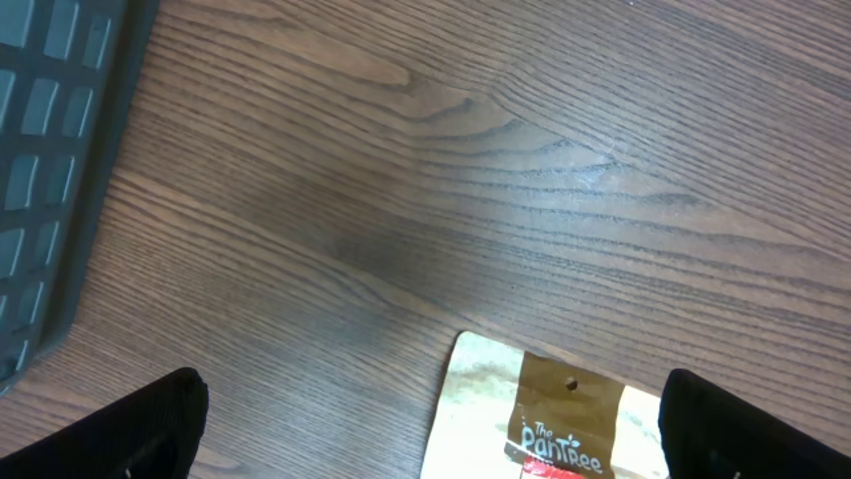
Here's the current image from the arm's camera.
With respect to the fingers, the packet at (539,419) is located on the right.
In the camera picture, the vertical way to aim at the packet at (539,419) is down.
Measured along the approach axis, the fingertips are short of the packet at (539,419) by 11.8cm.
